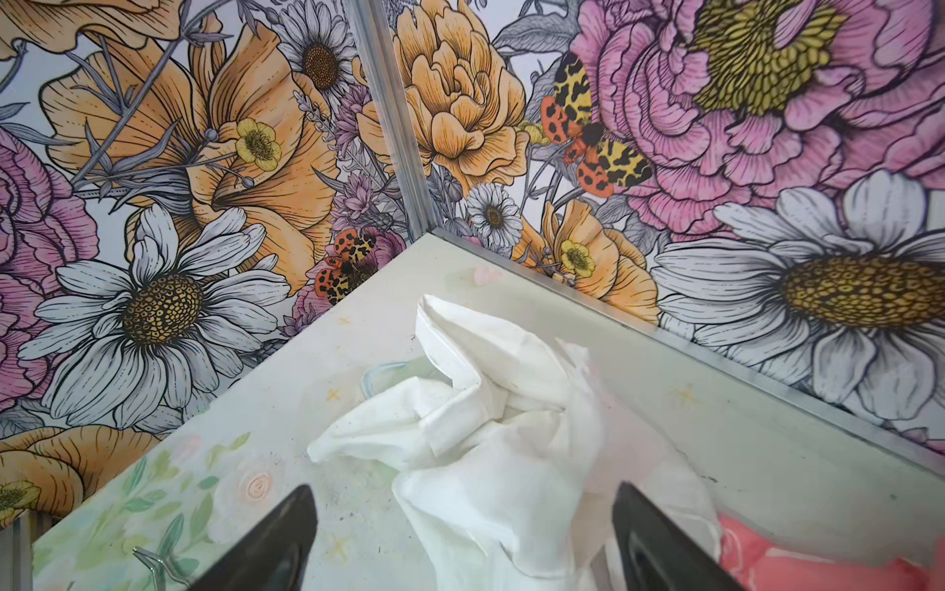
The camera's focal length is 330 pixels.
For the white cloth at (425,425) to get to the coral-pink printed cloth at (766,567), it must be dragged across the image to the right.
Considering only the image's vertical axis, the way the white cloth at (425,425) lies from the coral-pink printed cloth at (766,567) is up.
